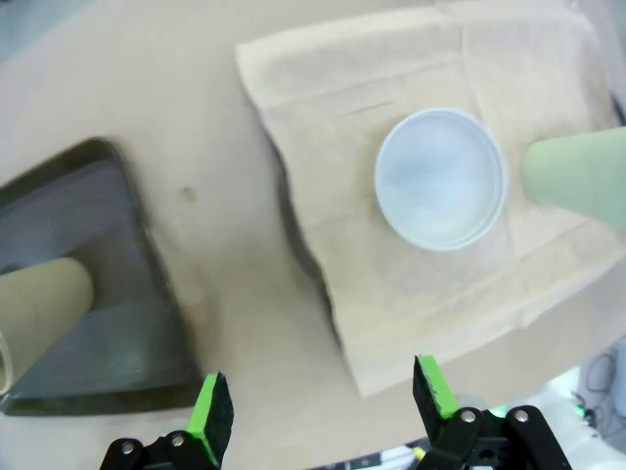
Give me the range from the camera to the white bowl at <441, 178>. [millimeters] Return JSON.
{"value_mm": 301}
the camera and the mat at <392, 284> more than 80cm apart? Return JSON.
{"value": false}
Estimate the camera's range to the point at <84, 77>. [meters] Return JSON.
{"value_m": 0.268}
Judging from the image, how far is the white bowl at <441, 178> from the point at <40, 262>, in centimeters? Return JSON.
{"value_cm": 40.8}
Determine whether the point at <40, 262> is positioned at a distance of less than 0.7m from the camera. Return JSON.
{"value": true}
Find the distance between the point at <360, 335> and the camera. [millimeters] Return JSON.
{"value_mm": 329}
